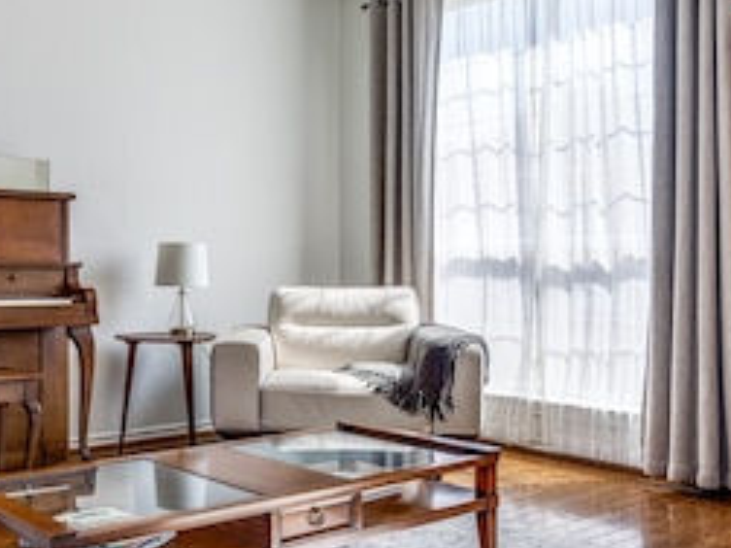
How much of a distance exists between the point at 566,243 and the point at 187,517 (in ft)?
10.2

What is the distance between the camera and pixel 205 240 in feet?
16.8

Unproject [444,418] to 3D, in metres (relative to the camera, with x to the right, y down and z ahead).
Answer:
(0.32, 0.62, 4.08)

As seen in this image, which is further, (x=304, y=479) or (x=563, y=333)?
(x=563, y=333)

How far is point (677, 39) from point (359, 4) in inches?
85.9

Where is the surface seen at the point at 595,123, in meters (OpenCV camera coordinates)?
(1.05, -0.71, 4.51)

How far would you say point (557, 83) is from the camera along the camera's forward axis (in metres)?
4.65

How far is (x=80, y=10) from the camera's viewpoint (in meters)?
4.53

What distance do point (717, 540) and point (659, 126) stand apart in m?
1.75

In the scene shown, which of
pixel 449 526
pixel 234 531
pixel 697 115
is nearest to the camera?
pixel 234 531

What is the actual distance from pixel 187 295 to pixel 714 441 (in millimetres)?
2659

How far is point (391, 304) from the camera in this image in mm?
4673

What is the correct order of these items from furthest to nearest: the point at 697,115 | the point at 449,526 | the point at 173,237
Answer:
the point at 173,237
the point at 697,115
the point at 449,526

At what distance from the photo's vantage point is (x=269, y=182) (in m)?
5.47

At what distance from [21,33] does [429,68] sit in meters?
2.18

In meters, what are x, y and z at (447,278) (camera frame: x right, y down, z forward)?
(0.42, 0.02, 5.13)

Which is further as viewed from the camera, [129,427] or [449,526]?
[129,427]

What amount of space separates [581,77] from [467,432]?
5.86ft

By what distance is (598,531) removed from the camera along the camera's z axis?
3.36m

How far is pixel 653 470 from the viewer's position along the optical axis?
4164mm

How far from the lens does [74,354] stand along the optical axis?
175 inches

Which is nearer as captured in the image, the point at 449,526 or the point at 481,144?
the point at 449,526

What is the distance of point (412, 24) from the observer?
5234 millimetres
